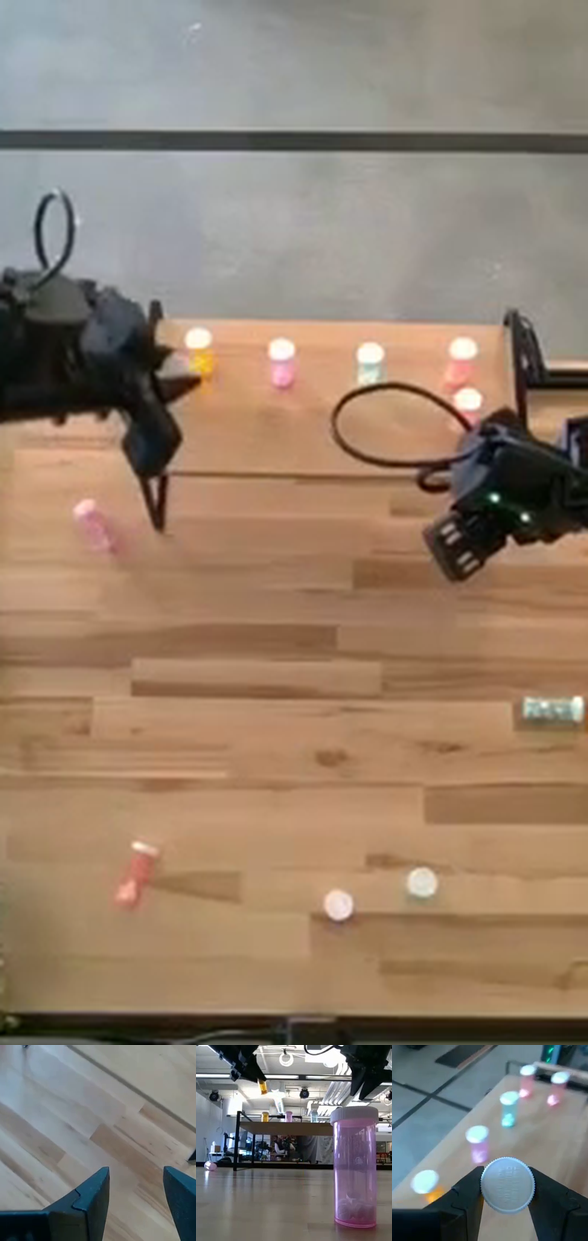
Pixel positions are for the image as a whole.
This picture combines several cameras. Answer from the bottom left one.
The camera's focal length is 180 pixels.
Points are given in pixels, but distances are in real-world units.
| point-to-point distance pixel (54, 1124)–pixel (47, 1120) | 16 mm. |
| point-to-point distance pixel (173, 1173)–pixel (78, 1067) | 320 mm. |
| point-to-point distance pixel (164, 1197)–pixel (160, 1095) | 190 mm. |
| camera distance difference pixel (164, 1197) vs pixel (173, 1173) | 196 mm. |
| shallower of pixel (160, 1095) and pixel (78, 1067) | Pixel (160, 1095). |
| pixel (124, 1053) depth estimate | 179 mm. |
| pixel (47, 1120) depth (from camera) | 350 mm. |
| range to pixel (54, 1124) | 346 mm. |
